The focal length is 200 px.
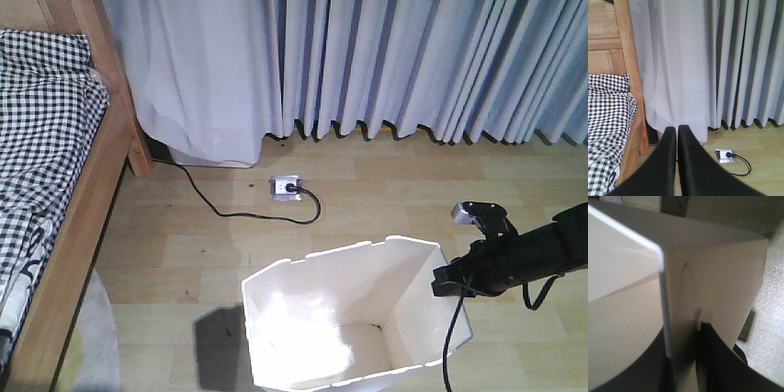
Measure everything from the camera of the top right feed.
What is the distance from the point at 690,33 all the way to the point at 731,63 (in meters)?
0.386

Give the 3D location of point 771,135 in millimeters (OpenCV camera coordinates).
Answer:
(639, 276, 1584)

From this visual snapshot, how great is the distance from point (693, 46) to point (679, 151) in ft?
3.656

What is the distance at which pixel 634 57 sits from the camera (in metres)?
1.071

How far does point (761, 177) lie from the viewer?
1.229 m

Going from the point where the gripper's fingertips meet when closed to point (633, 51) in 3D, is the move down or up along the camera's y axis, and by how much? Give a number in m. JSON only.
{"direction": "up", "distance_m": 0.269}

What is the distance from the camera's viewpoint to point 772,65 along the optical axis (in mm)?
1384

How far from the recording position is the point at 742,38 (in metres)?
1.265

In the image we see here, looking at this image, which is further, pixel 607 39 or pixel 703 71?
pixel 703 71

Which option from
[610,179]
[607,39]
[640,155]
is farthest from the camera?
[640,155]

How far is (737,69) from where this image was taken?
1367 millimetres

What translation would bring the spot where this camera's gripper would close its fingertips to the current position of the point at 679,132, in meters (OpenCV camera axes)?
(0.002, -0.006, -0.011)

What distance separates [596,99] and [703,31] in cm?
67.8

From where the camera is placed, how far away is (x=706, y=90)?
4.261 ft

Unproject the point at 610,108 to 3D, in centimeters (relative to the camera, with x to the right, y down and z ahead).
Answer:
(-34.9, 5.0, 92.5)

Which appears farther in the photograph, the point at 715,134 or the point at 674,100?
the point at 715,134

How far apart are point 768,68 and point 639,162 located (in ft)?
3.516

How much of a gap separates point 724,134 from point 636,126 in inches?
30.09

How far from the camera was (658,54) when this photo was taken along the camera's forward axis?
3.896ft

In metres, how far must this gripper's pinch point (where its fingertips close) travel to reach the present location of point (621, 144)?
0.716

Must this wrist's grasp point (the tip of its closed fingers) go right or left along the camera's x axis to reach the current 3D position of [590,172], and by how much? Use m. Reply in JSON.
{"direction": "left", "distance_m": 0.263}

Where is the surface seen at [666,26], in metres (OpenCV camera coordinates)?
(-0.107, -0.385, 1.081)

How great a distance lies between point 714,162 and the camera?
0.265 ft

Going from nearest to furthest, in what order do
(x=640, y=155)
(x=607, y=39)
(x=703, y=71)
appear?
(x=607, y=39), (x=703, y=71), (x=640, y=155)

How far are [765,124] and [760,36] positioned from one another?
724mm

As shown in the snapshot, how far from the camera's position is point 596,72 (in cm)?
110.5

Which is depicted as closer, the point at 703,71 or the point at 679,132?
the point at 679,132
